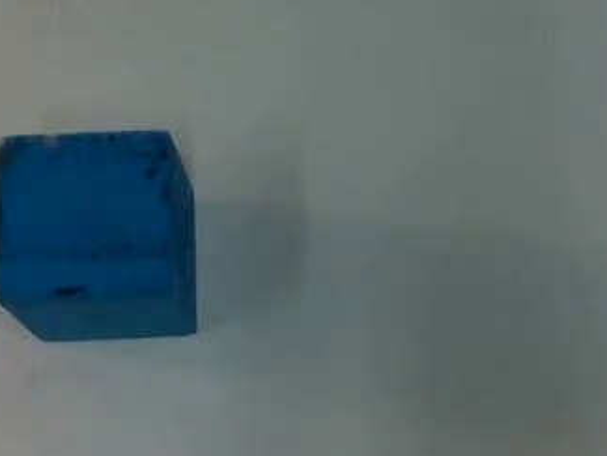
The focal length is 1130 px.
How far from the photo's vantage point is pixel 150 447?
1.167 ft

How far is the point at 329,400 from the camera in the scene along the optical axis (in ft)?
1.174

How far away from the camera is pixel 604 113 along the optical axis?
0.389 meters

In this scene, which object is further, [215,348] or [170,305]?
[215,348]

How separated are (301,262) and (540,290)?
0.079m

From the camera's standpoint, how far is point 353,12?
0.407m

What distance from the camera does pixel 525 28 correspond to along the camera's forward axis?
401 mm

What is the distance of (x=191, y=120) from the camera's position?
0.395 meters

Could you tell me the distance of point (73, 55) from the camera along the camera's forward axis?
40.7 cm

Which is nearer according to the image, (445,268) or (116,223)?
(116,223)

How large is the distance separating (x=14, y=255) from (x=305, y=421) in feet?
0.333

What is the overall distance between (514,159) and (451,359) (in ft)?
0.240

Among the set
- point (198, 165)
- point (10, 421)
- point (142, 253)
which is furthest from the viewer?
point (198, 165)

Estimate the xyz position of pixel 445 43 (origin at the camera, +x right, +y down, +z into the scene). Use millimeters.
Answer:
(49, -63, 401)

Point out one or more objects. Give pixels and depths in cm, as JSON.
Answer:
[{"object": "block", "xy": [96, 232], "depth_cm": 33.0}]

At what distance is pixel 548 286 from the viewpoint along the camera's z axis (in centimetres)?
36.7

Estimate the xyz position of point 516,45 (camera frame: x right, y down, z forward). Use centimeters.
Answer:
(7.4, -6.2, 39.9)

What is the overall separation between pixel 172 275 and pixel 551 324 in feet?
0.406
